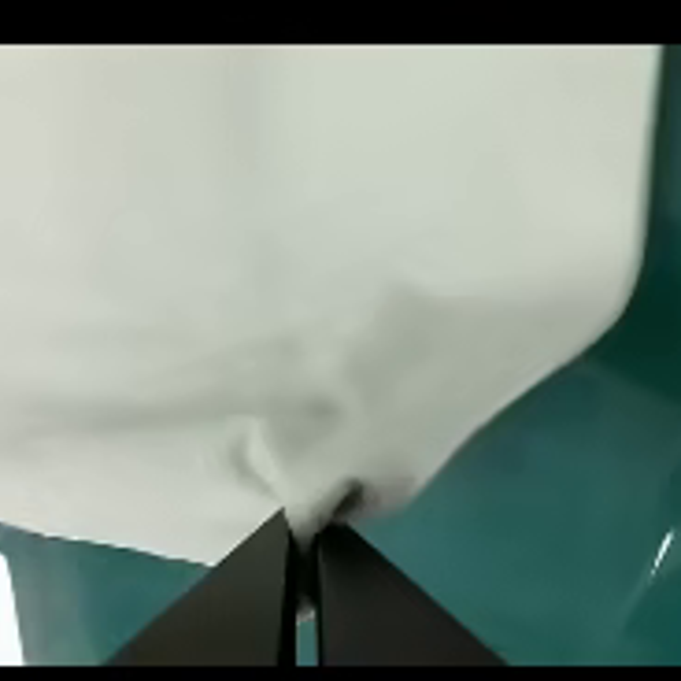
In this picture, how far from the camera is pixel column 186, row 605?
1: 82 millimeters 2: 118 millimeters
2
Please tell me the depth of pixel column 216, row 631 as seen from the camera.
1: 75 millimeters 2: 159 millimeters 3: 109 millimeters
3
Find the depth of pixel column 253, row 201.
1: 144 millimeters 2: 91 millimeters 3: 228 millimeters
3
